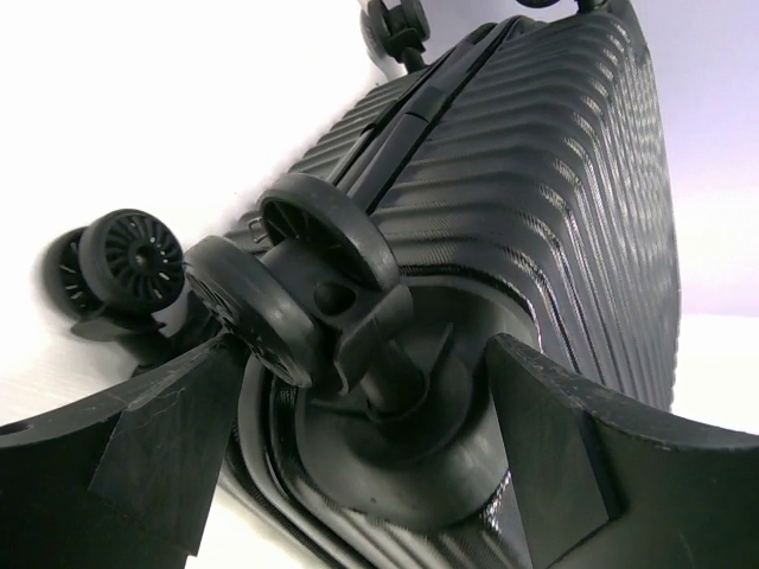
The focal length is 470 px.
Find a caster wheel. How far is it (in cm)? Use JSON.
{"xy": [233, 283], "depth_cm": 9.9}
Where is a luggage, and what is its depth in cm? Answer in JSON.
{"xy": [504, 165], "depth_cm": 17.7}
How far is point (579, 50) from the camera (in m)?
0.234
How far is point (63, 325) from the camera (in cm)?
21.3
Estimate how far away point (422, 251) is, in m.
0.155
